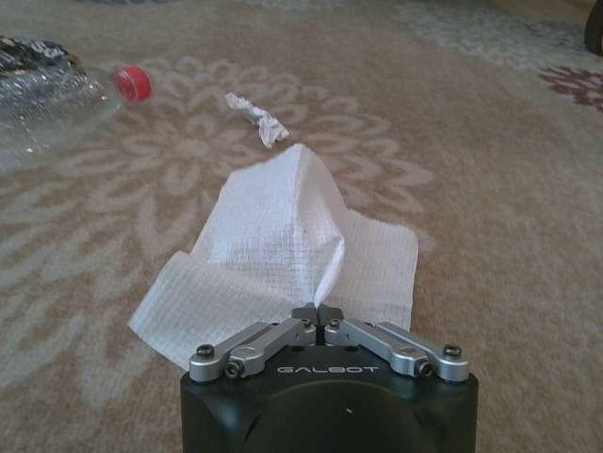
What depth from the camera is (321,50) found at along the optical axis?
22.65 inches

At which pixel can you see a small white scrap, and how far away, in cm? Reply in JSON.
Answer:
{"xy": [256, 118], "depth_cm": 37.8}

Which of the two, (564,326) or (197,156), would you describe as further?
(197,156)

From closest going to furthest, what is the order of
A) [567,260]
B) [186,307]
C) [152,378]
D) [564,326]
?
[152,378], [186,307], [564,326], [567,260]

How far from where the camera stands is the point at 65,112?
1.139 feet

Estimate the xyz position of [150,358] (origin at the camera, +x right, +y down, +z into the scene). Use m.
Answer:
(-0.080, 0.070, 0.200)

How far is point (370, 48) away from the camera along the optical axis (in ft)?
2.010

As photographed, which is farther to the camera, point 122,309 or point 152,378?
point 122,309

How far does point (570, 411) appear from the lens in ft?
0.684

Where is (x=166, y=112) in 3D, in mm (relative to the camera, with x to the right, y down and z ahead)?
(-136, -121, 383)

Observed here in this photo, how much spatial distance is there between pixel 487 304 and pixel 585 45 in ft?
2.878

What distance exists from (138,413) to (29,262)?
12.7 centimetres

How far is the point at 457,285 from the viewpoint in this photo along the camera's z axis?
0.265 metres

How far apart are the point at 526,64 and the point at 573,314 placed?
0.581m

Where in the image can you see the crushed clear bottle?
(52,95)

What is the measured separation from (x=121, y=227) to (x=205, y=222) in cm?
5.9

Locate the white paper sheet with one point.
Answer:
[283,245]

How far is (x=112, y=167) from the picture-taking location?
0.310m

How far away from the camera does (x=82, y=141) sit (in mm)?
330

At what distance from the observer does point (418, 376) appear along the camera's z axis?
12.4 centimetres
